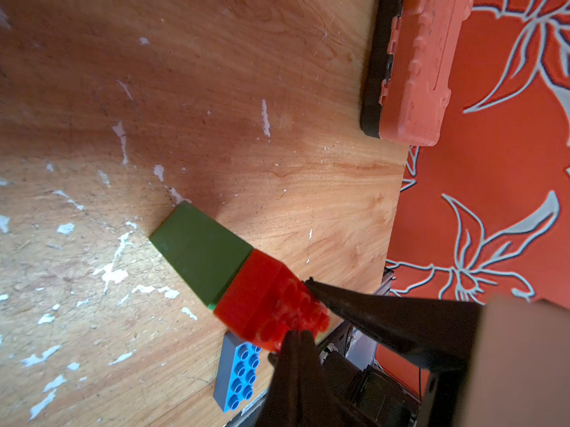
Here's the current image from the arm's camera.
distance camera the point at column 151, row 102
Report lengths in centimeters. Roughly is fine.
14

What's the 3D distance the point at column 69, row 353 to the point at column 257, row 268 (centimeters)? Roughly is fine.
12

Estimate how far from the lens the point at column 212, row 81 is. Report lengths in centimeters. Roughly is fine.
16

The point at column 69, row 353 is how far from the camera (centimeters)? Roughly is fine.
14

Of the point at column 257, row 268 and the point at column 253, row 78, is the latter farther from the camera?
yes

Quick one: depth of the point at column 133, row 357 (centimeters)? Roughly is fine.
17

